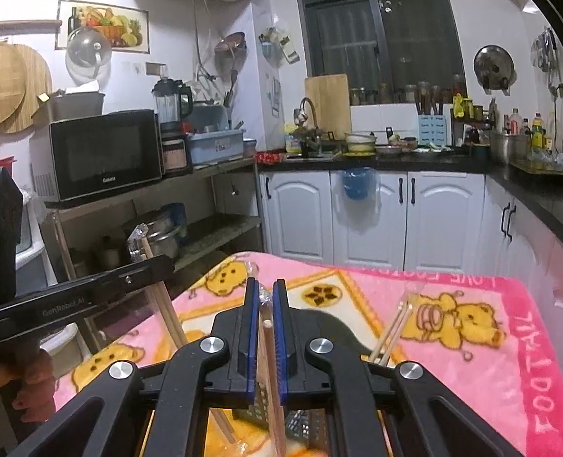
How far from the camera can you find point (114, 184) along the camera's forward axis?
2.820ft

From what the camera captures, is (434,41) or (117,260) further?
(434,41)

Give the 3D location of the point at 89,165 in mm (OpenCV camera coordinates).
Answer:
(-619, -201, 778)

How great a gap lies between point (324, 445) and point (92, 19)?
174.9 cm

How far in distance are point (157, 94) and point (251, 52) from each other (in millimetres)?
941

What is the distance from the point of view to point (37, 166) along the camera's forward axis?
2.558 ft

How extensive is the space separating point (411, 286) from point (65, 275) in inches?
40.08

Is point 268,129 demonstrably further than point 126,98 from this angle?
Yes

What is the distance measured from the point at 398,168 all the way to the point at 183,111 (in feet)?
3.46

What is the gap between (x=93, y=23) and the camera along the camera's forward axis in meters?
0.94

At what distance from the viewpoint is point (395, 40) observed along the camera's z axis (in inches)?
64.14

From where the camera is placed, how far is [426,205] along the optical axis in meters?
1.32

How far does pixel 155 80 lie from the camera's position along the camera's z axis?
53.86 inches

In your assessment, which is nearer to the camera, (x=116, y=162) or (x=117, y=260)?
(x=116, y=162)

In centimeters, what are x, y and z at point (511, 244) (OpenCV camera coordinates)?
(79.4, 6.4, 76.8)

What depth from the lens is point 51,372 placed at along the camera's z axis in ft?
0.42

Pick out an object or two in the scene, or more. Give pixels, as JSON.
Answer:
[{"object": "wrapped chopstick", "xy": [275, 417]}]

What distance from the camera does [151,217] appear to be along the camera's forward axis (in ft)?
3.73
